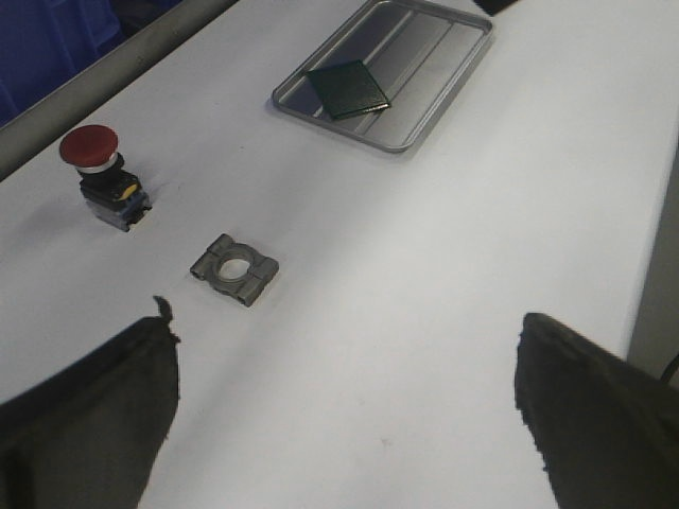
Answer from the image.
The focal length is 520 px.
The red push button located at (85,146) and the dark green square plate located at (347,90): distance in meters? 0.249 m.
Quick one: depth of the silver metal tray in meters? 0.544 m.
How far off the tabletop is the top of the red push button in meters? 0.077 m.
